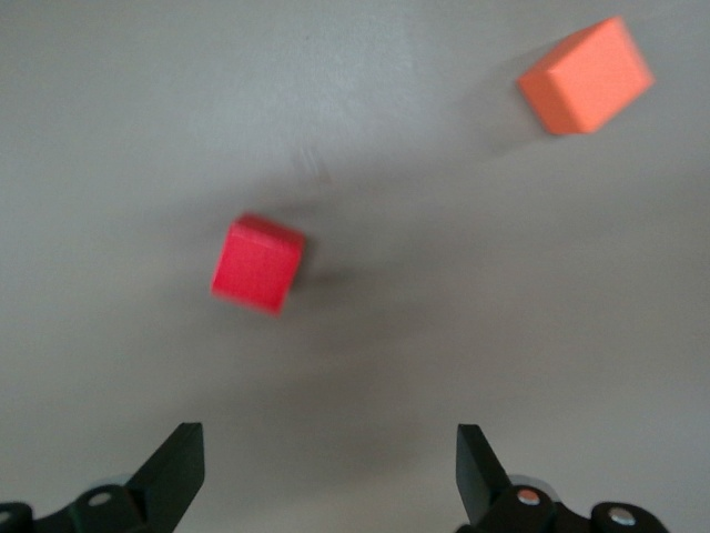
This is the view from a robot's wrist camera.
Operator: What about the red block at 257,265, within 200 mm of the jaw tips? (yes/no)
Robot: Yes.
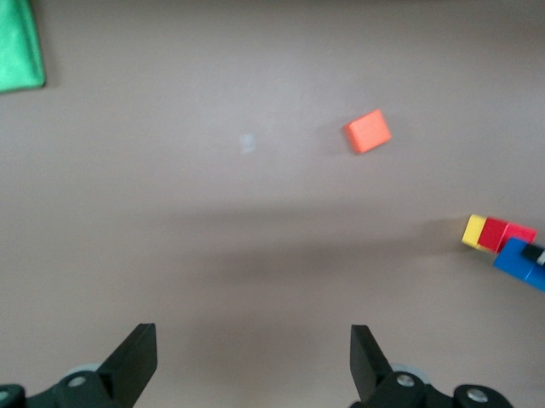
Operator: What about the blue block, within 220 mm of the jaw tips? (yes/no)
Robot: No.
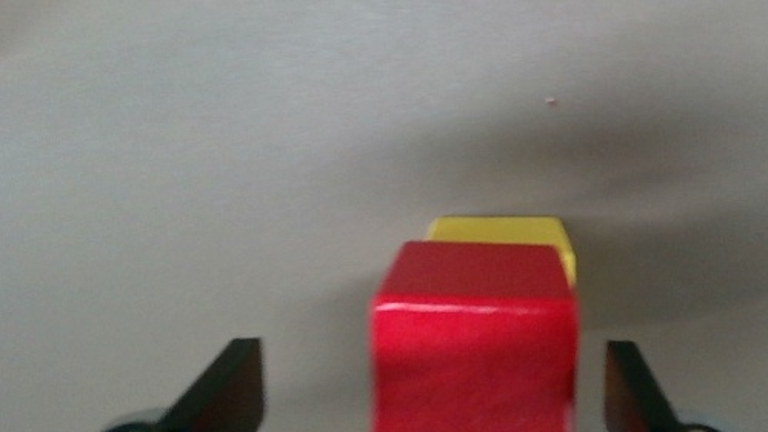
Operator: What about the red block, within 10 mm of the jaw tips? (yes/no)
Robot: No.
